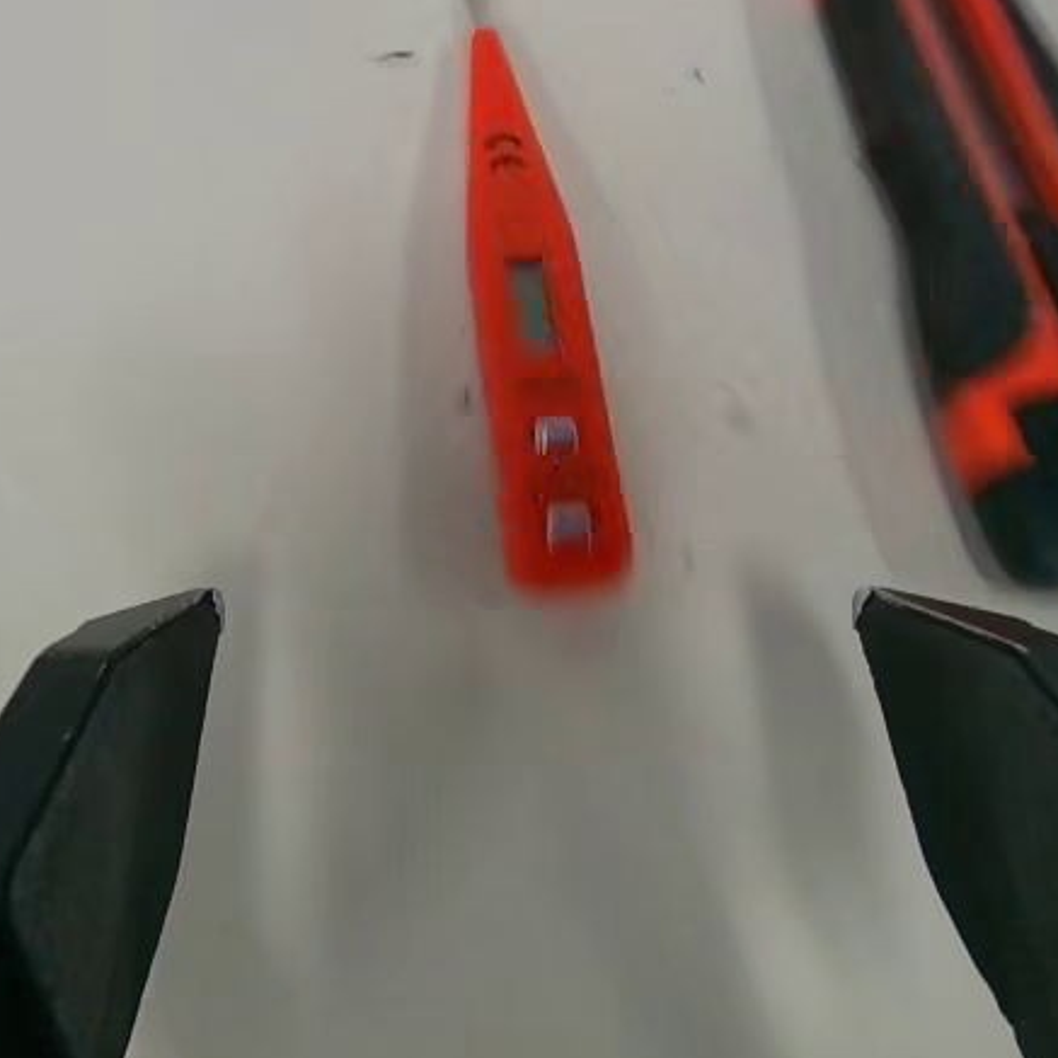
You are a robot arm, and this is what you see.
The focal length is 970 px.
<question>Give your best guess for how wide the tester at (526,357) is. Give it in centimetres.</question>
<answer>1.6</answer>
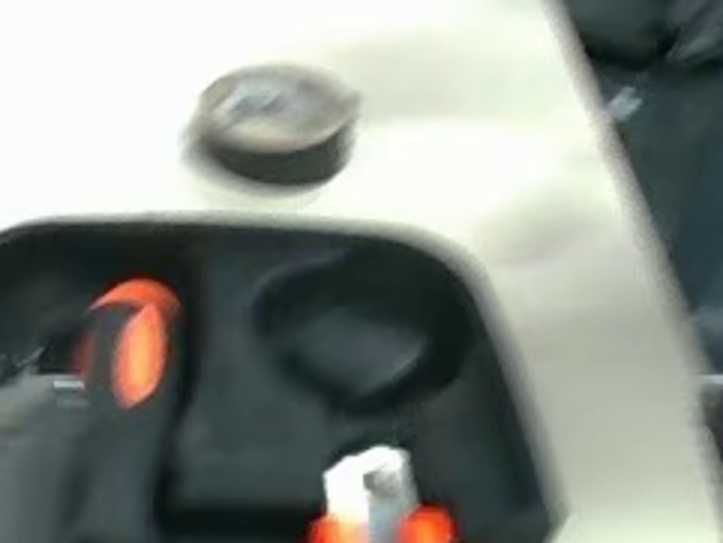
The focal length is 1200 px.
<question>Give your best guess for how wide the tape roll at (277,121) is. Give it in centimetres.</question>
<answer>5.2</answer>
